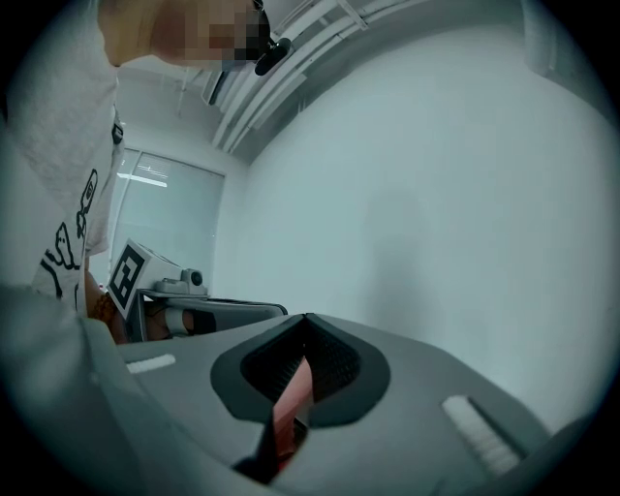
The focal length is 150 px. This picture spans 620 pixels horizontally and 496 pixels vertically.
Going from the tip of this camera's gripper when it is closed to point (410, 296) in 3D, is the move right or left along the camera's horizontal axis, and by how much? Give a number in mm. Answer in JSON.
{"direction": "right", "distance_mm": 371}

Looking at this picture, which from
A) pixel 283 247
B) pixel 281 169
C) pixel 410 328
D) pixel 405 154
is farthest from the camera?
pixel 281 169

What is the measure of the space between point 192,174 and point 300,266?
5.688ft

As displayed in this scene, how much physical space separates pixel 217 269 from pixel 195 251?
331 mm

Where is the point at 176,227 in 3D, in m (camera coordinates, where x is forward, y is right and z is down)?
(1.266, -1.430, -0.184)

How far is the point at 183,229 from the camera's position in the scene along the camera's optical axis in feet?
4.333

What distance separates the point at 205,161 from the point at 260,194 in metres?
0.965

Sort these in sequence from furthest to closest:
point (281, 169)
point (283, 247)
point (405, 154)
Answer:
point (281, 169) > point (283, 247) > point (405, 154)

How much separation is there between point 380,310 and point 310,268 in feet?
1.376

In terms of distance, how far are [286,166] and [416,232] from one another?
109.1 cm

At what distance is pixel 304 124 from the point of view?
1056 mm

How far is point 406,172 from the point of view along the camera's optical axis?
0.493 meters

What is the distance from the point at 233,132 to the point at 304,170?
1.265 metres

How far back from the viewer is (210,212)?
5.065ft

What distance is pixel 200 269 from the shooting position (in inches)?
55.68

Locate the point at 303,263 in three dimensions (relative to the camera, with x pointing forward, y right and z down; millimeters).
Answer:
(853, -29, 111)

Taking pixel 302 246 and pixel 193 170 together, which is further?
pixel 193 170

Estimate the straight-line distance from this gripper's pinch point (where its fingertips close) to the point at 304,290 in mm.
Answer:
744

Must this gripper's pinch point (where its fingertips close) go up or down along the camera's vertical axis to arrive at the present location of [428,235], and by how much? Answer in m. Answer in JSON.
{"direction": "up", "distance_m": 0.082}

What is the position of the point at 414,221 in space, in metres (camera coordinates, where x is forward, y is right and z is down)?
(0.466, 0.388, -0.084)

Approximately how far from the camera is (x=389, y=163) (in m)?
0.545

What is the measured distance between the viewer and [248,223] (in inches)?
60.62

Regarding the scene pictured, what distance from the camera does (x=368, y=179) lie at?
0.616 m

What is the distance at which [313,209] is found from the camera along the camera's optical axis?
0.854 metres

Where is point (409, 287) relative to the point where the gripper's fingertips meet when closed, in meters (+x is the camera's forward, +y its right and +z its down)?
(0.346, 0.368, 0.102)

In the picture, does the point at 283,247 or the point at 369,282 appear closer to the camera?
the point at 369,282

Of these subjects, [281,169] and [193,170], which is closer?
[281,169]
